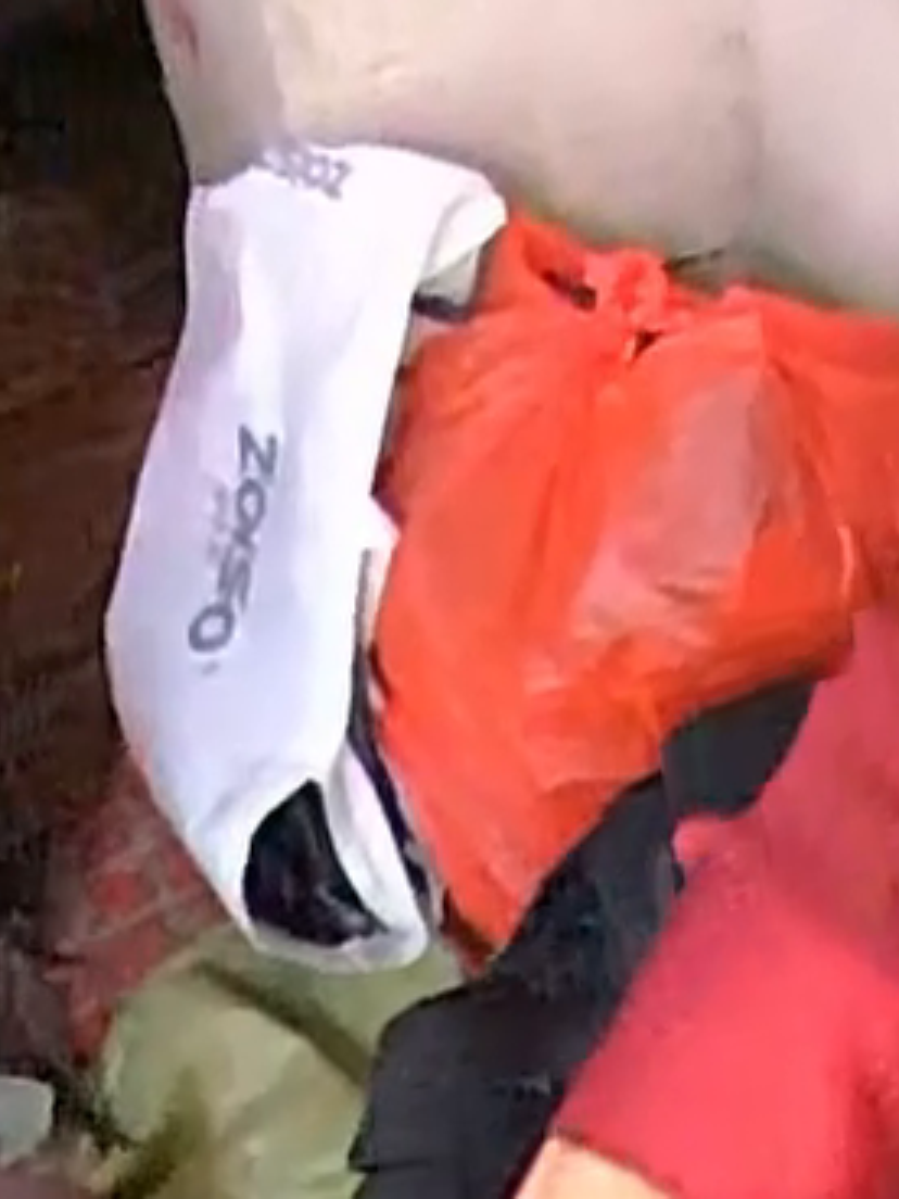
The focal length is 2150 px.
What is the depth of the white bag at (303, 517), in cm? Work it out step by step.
Edges: (329, 146), (257, 949)
Real size ~ 36.3 cm
Size in pixels = sqrt((329 - 257)**2 + (949 - 146)**2) = 806 px
Depth = focal length * real size / size in pixels = 2150 * 36.3 / 806 = 96.8 cm
